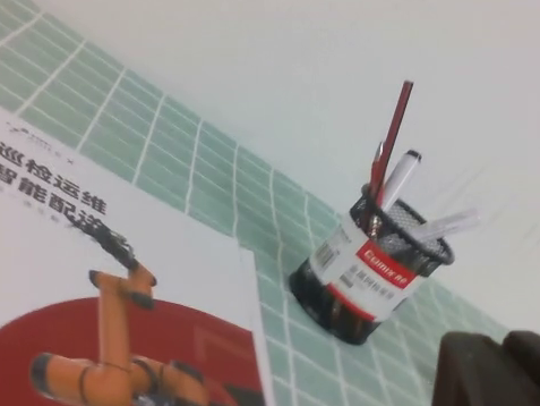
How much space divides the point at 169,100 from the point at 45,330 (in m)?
0.497

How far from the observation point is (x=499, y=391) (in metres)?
0.092

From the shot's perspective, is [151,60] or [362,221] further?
[151,60]

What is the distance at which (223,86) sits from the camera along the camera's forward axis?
2.603ft

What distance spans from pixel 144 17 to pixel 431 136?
0.352 metres

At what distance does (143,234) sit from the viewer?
0.493 meters

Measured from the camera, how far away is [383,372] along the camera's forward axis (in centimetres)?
57.8

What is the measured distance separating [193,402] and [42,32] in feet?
1.580

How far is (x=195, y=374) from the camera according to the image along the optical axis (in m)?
0.395

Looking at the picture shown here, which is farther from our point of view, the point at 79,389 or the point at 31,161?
the point at 31,161

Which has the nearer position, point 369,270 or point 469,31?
point 369,270

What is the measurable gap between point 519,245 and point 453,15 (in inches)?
11.41

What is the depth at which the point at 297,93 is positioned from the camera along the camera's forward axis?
2.605 feet

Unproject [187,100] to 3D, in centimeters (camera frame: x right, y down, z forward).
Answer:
(-9.6, -11.9, 80.1)

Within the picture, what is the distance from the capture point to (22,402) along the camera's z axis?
29.2cm

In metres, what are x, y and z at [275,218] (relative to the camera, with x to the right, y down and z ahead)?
(0.006, 0.016, 0.714)

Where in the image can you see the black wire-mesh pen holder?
[371, 272]

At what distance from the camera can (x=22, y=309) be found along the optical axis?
0.342m
